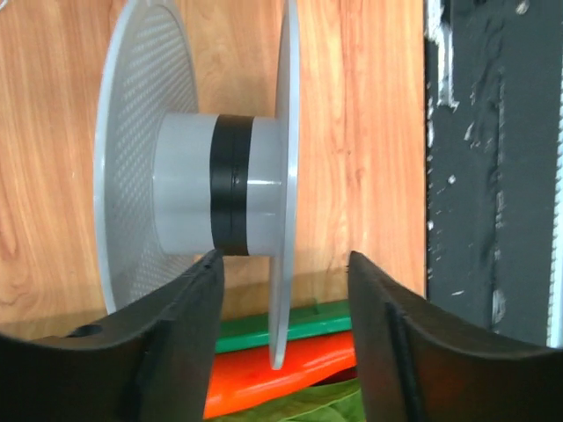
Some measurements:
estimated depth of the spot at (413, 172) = 13.0 inches.
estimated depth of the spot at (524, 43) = 12.3 inches.
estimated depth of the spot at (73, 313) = 13.2 inches.
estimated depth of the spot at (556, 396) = 1.5 inches.
